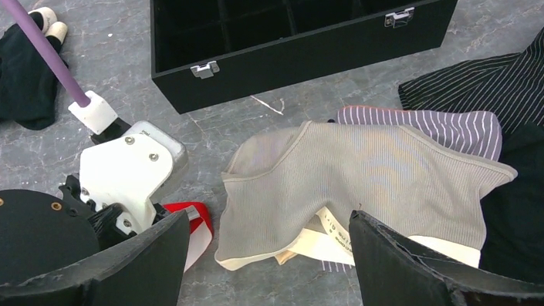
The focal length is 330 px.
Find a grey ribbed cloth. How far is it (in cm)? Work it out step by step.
Pixel: (376, 170)
Edge pixels: (227, 199), (516, 175)
Span in the image = √((516 − 227)² + (199 − 175)²) = 290 px
True span ≈ 25.0 cm
Depth = focal length × true span ÷ span in the image = 330 × 25.0 ÷ 290 = 28.4 cm
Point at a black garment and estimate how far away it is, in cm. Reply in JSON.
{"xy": [536, 85], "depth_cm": 34.0}
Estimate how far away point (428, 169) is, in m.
0.277
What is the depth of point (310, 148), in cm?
31.9
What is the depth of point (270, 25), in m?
0.422
